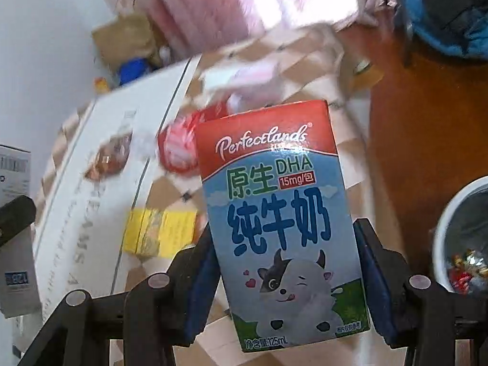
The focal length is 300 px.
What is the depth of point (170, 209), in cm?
31.9
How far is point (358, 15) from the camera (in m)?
1.027
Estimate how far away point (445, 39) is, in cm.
77.9
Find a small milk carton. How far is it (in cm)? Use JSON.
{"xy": [270, 170], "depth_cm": 9.9}
